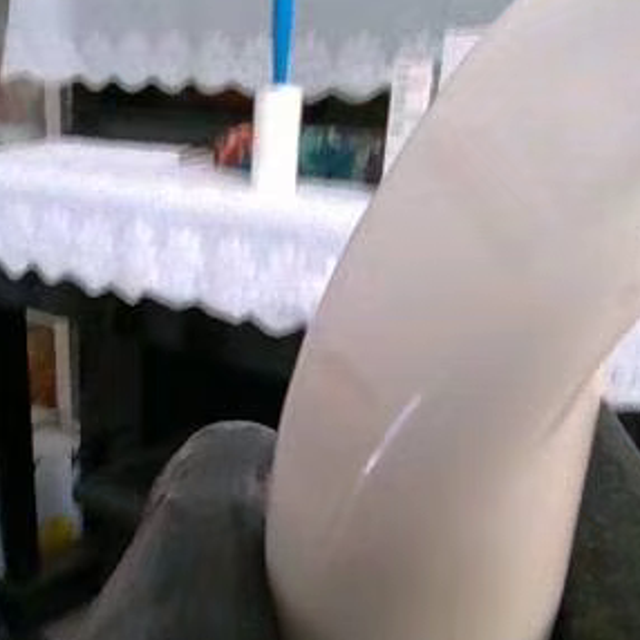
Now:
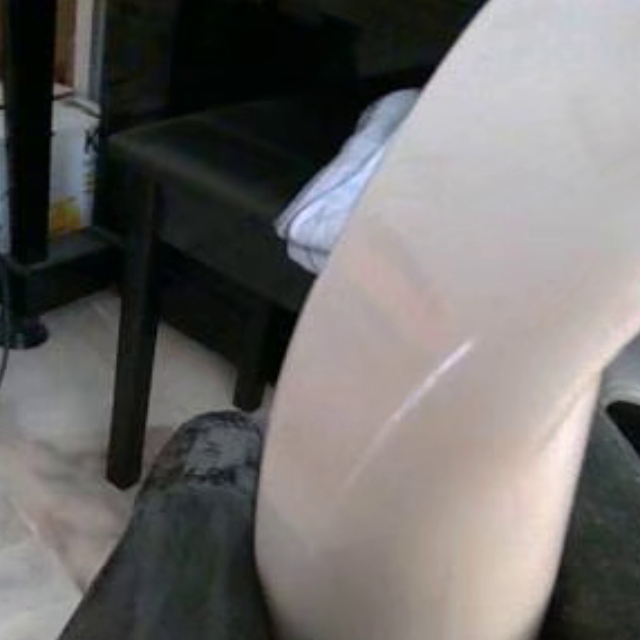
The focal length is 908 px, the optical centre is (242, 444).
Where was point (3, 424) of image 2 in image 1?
out of view
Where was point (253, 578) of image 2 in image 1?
on the gripper
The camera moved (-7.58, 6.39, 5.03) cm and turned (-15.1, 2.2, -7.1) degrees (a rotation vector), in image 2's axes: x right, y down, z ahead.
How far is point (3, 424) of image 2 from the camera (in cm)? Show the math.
In image 1: out of view, so can't triangulate
Depth by eye ≈ 118.9 cm
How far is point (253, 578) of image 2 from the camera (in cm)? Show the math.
In image 1: it moves with the camera, so can't triangulate
Depth by eye ≈ 6.6 cm
